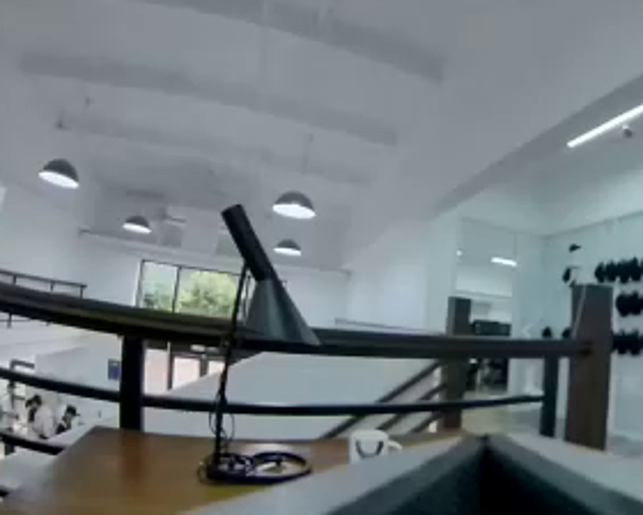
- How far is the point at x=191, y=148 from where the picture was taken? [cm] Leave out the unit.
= 583.2
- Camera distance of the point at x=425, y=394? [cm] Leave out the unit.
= 281.4
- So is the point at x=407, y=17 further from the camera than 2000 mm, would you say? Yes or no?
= Yes.
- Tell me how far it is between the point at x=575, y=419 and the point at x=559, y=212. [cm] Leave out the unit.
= 376.7
